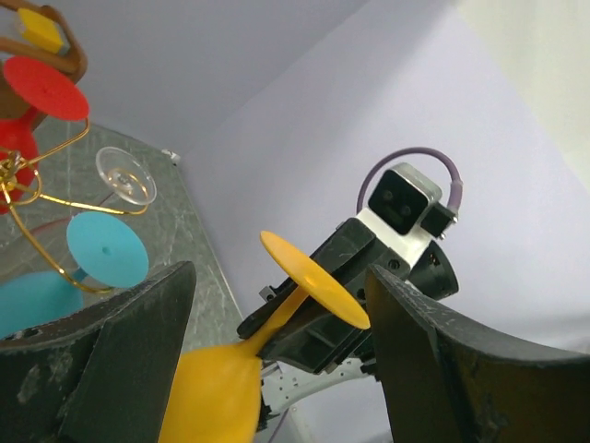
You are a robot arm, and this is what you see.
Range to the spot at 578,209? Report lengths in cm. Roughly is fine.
76
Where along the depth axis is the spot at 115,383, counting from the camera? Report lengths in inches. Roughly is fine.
4
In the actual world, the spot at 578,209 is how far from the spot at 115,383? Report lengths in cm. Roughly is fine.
94
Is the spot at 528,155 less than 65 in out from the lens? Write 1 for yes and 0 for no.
1
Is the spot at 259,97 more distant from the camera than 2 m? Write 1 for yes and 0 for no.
0
